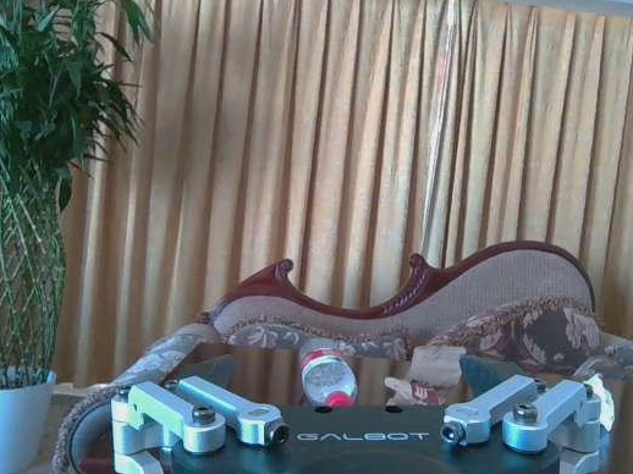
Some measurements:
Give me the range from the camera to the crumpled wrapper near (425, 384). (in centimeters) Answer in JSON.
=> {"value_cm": 62.0}
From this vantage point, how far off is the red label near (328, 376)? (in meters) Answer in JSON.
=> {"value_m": 0.617}
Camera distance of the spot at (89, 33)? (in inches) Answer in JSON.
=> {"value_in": 77.7}
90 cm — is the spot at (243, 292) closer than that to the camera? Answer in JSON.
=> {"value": false}
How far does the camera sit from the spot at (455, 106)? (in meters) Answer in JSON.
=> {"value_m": 2.589}
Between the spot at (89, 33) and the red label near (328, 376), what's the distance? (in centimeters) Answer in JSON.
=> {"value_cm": 192.9}
